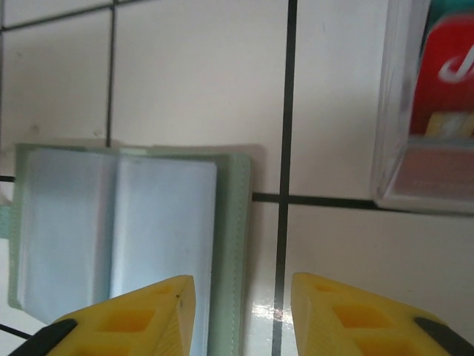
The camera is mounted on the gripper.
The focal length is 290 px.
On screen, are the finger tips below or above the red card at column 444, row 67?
Below
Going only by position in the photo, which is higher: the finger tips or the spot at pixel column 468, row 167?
The spot at pixel column 468, row 167
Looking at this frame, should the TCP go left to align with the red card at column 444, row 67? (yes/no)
No
